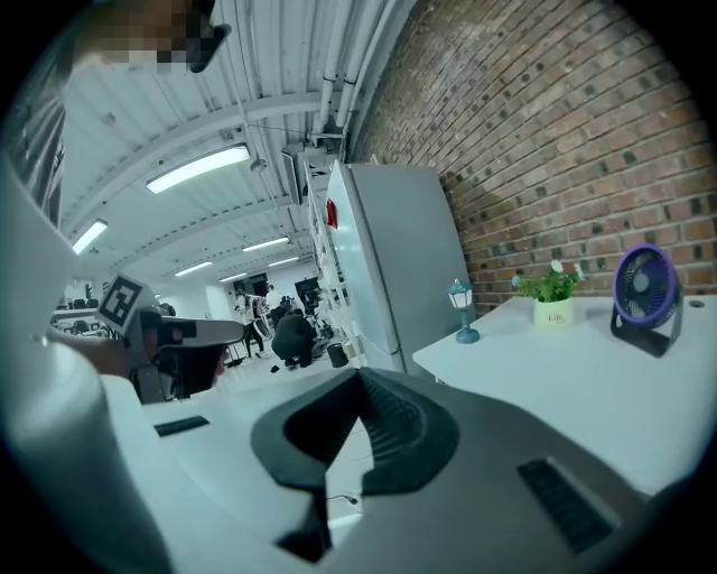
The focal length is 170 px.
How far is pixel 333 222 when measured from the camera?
852 millimetres

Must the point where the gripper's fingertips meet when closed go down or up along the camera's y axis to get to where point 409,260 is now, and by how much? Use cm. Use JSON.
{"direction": "up", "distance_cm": 15.9}

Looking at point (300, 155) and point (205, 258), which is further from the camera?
point (205, 258)

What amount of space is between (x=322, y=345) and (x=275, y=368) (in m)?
0.865

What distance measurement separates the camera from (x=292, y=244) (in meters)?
3.900

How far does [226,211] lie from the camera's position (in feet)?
8.183

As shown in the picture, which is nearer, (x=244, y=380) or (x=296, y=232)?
(x=244, y=380)

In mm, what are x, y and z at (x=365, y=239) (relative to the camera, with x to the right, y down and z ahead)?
(28, -178, 628)

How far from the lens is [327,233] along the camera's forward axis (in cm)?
111.1

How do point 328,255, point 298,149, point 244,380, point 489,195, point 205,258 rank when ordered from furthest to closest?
1. point 205,258
2. point 244,380
3. point 298,149
4. point 328,255
5. point 489,195

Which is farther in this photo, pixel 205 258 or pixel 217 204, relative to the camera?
pixel 205 258

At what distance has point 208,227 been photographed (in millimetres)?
2413

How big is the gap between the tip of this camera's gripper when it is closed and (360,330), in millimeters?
941

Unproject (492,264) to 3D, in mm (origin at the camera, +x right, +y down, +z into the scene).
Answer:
(642, -107, 687)

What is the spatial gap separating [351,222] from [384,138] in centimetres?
106.7

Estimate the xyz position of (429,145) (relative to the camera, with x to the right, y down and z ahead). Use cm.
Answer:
(41.1, -81.6, 77.0)

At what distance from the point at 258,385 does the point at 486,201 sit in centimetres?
292.1

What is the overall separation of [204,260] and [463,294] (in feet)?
17.166

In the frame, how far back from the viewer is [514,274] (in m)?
0.586

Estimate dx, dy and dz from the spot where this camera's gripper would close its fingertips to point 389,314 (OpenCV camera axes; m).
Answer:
(0.126, 0.056, 0.537)

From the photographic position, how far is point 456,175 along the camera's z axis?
0.707 m

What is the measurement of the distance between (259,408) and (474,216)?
2.396 meters

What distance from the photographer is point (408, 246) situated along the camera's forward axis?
68.3 cm

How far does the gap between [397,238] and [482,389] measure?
580mm

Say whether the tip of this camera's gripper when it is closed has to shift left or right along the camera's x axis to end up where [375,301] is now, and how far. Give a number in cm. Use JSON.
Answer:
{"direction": "right", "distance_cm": 7.2}

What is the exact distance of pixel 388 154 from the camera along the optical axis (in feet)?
3.772

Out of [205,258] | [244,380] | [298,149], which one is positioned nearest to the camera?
[298,149]
